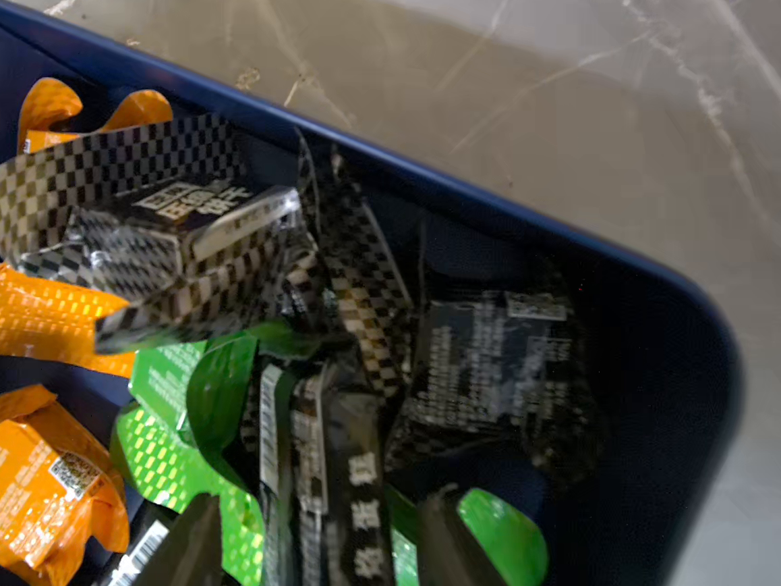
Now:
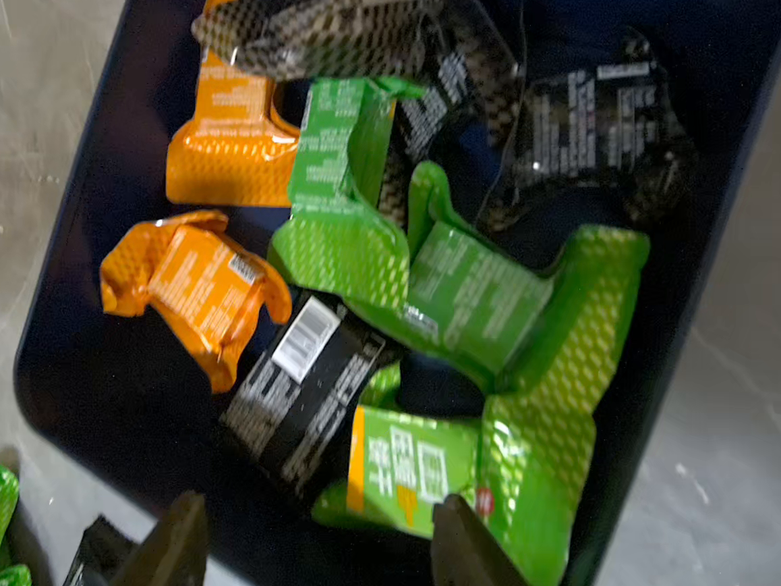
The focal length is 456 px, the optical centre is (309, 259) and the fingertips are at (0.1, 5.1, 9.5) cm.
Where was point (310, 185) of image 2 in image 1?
[152, 392]
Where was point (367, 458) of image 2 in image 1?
out of view
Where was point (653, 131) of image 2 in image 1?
[564, 393]
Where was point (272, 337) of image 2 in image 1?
[105, 566]
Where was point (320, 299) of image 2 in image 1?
[167, 520]
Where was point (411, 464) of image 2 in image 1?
out of view
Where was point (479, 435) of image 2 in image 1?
out of view
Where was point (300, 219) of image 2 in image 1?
[145, 418]
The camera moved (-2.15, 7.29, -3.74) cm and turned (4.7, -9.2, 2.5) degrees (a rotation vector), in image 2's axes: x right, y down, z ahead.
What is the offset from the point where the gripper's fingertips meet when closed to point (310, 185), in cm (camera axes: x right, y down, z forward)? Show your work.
Match in image 1: (152, 392)
Lens distortion: small
Corrected for the turn = (152, 392) rotated by (-4.7, 9.2, -2.5) degrees = (234, 433)
Parallax in y = 433 - 185 = 248 px
Pixels from centre = 433 - 259 = 174 px
Depth = (focal length * move down - pixels from centre * move ahead) / parallax = (456 * 7.29 - 174 * (-3.74)) / 248 = (3324.24 - (-650.76)) / 248 = 3975 / 248 = 16.0 cm
Right of the camera: about 0.0 cm
Down from the camera: about -2.4 cm
From the fingertips = (right, down, depth) - fingertips = (0.0, -2.4, 16.0) - (0.1, 5.1, 9.5) = (-0.1, -7.5, 6.5) cm
Would closing now pinch that exact spot? no
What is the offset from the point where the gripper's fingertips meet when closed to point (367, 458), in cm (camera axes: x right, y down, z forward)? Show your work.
Match in image 1: out of view, so can't triangulate
Depth: about 15.1 cm
Right of the camera: about 1.9 cm
Down from the camera: about 6.1 cm
From the fingertips = (right, down, depth) - fingertips = (1.9, 6.1, 15.1) - (0.1, 5.1, 9.5) = (1.8, 1.0, 5.6) cm
Would closing now pinch that exact spot? no
